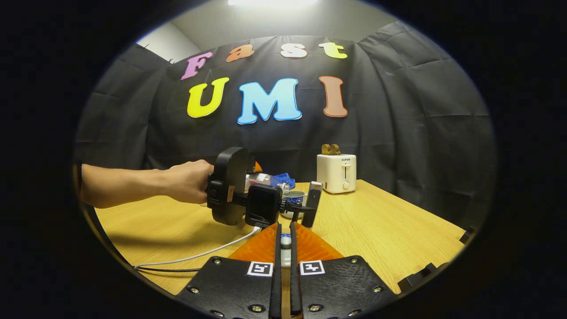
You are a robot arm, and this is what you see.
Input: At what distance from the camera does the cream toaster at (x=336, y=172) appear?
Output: 19.8 inches
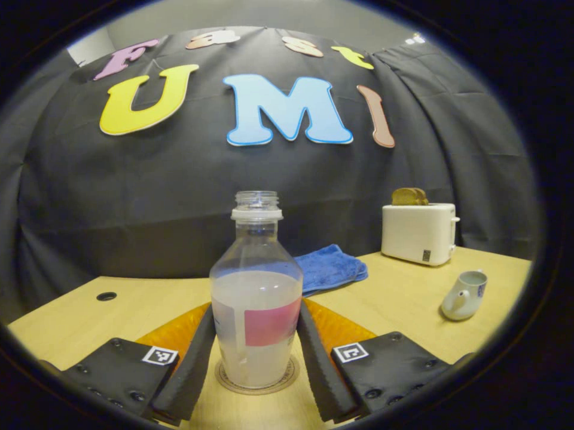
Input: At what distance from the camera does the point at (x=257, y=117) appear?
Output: 19.2 inches
